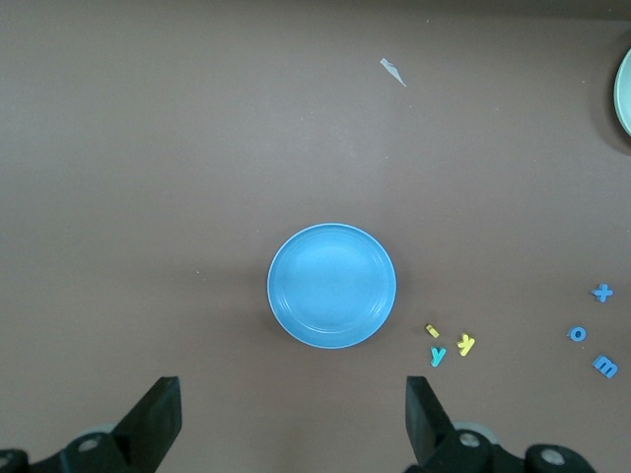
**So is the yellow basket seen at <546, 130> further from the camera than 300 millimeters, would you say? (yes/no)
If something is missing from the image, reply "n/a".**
n/a

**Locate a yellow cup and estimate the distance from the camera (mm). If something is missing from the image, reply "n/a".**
n/a

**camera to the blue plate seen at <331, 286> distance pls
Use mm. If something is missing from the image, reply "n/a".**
607

